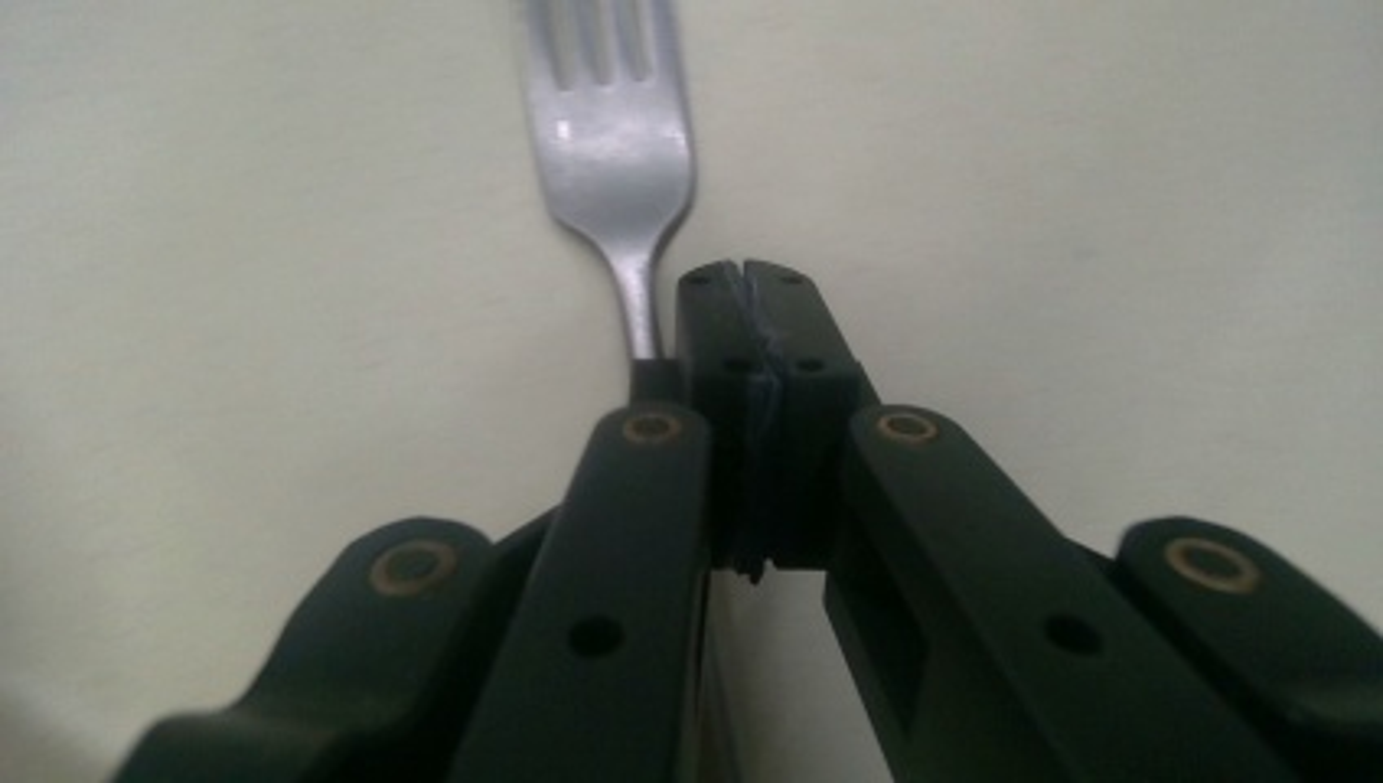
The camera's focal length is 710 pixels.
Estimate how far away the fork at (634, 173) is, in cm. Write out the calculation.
Actual size ≈ 2.3 cm
Opposite edges: (544, 186), (693, 166)
Size in the image = √((693 − 544)² + (186 − 166)²) = 150 px
Depth = focal length × actual size ÷ size in the image = 710 × 2.3 ÷ 150 = 10.9 cm
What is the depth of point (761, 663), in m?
0.114
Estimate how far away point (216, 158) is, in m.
0.104
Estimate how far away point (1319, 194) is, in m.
0.122
